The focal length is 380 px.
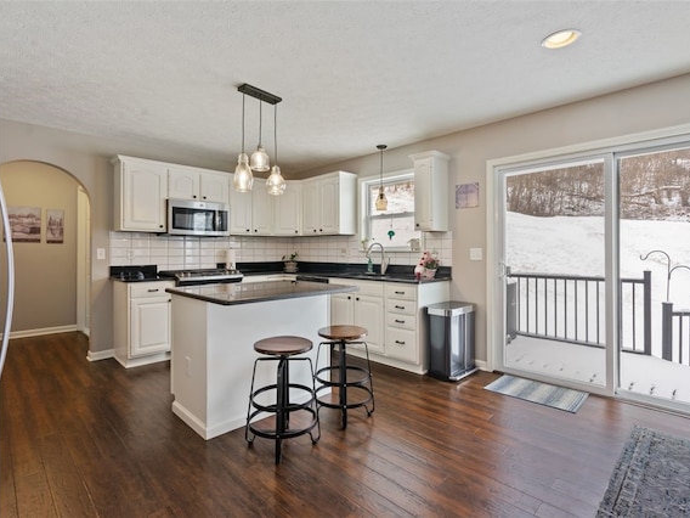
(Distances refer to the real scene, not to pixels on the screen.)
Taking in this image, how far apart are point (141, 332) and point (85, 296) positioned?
7.33ft

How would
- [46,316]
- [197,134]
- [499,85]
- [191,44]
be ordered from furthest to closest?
[46,316] > [197,134] > [499,85] > [191,44]

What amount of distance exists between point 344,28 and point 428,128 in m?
1.95

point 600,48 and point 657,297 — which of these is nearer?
point 600,48

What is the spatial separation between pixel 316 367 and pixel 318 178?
2935mm

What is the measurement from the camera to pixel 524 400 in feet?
10.1

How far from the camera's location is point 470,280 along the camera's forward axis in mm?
3956

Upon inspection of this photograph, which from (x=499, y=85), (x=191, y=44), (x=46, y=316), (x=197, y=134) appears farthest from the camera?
(x=46, y=316)

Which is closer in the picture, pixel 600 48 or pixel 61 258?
pixel 600 48

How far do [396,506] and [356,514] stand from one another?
0.65ft

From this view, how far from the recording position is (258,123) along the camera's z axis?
3.77 meters

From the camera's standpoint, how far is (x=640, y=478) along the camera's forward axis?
79.9 inches

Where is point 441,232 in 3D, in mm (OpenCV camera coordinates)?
(1058, -288, 4198)

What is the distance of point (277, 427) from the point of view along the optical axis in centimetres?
229

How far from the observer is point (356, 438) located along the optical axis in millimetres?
2443

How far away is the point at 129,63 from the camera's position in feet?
8.45

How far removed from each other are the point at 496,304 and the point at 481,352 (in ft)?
1.70

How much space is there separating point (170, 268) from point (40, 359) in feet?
5.38

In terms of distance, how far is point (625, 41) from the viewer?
2.35 m

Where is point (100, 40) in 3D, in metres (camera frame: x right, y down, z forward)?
(-1.49, -1.33, 2.30)

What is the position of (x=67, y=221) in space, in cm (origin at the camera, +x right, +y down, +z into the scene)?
(-410, -55, 555)

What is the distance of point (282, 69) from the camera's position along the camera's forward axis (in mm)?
2672

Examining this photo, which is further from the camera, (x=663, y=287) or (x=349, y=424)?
(x=663, y=287)
